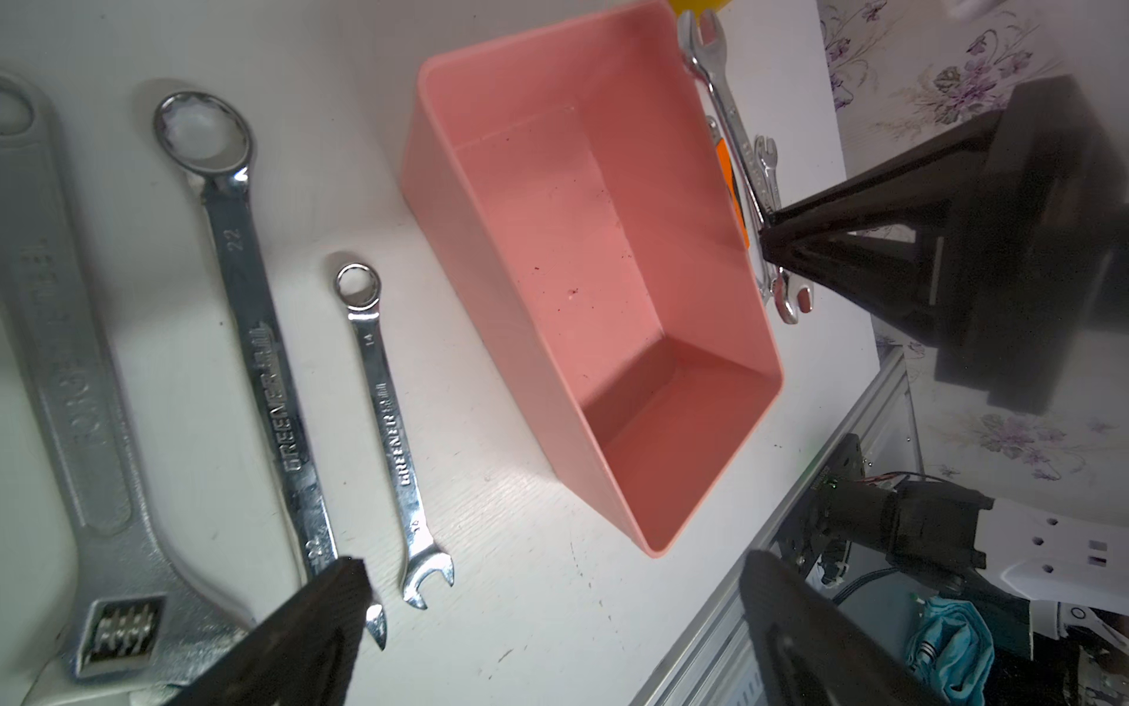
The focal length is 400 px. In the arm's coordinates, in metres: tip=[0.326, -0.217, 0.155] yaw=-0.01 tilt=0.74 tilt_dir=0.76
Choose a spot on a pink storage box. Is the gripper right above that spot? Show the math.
Pink storage box: at (566, 192)
Spot straight below the gripper: (414, 452)
Error right in the image ~ 0.097 m
Error up in the image ~ 0.154 m
Image right, in the arm's axes = (cos(yaw), sin(yaw)) = (cos(-0.01), sin(-0.01)) = (1.000, -0.010)
Image up, in the arm's axes = (-sin(yaw), cos(yaw)) = (0.010, 1.000)
Move = error right * image right + error up * image up = 0.097 * (1.000, -0.010) + 0.154 * (0.010, 1.000) = (0.099, 0.153) m
Goal = tip + move = (0.326, -0.217) + (0.099, 0.153) = (0.425, -0.064) m
Length of the move = sqrt(0.099**2 + 0.153**2) = 0.182 m
Lined up (within 0.02 m)? 0.182 >= 0.02, so no
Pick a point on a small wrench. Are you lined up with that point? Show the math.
Small wrench: at (425, 560)
Spot straight below the gripper: (414, 452)
Error right in the image ~ 0.005 m
Error up in the image ~ -0.055 m
Image right, in the arm's axes = (cos(yaw), sin(yaw)) = (cos(-0.01), sin(-0.01)) = (1.000, -0.010)
Image up, in the arm's axes = (-sin(yaw), cos(yaw)) = (0.010, 1.000)
Move = error right * image right + error up * image up = 0.005 * (1.000, -0.010) + (-0.055) * (0.010, 1.000) = (0.004, -0.055) m
Goal = tip + move = (0.326, -0.217) + (0.004, -0.055) = (0.330, -0.272) m
Length of the move = sqrt(0.004**2 + (-0.055)**2) = 0.055 m
Lined up (within 0.02 m)? 0.055 >= 0.02, so no
